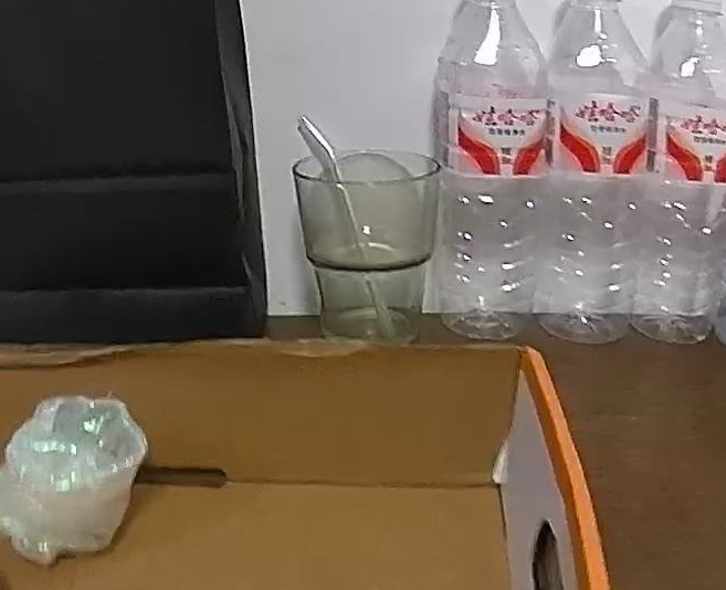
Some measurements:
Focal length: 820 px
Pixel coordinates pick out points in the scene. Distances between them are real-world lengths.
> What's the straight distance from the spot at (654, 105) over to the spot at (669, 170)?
I'd say 0.038 meters.
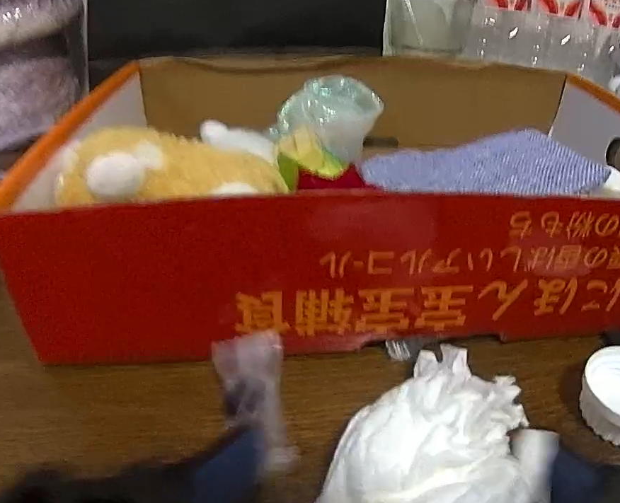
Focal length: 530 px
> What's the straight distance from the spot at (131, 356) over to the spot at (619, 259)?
I'd say 0.189 meters.
